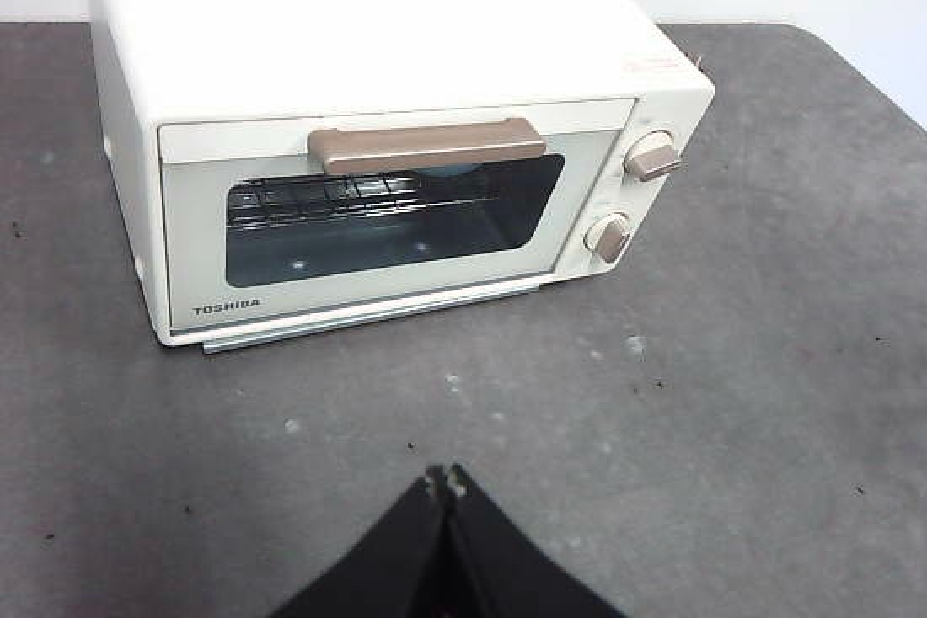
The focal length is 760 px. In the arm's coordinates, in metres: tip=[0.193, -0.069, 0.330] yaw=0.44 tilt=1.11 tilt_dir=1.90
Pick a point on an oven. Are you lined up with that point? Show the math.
Oven: pixel (398, 135)
Going straight down, the gripper lands: below the image
Gap right in the image ≈ 0.002 m
Gap up in the image ≈ 0.301 m
Image right, in the arm's axes = (cos(yaw), sin(yaw)) = (cos(0.44), sin(0.44)) = (0.905, 0.426)
Image up, in the arm's axes = (-sin(yaw), cos(yaw)) = (-0.426, 0.905)
Move = gap right × image right + gap up × image up = 0.002 × (0.905, 0.426) + 0.301 × (-0.426, 0.905) = (-0.126, 0.273) m
Target = tip + move = (0.193, -0.069) + (-0.126, 0.273) = (0.067, 0.204) m
Length of the move = √((-0.126)² + 0.273²) = 0.301 m
Lined up (within 0.02 m)? 0.301 ≥ 0.02, so no
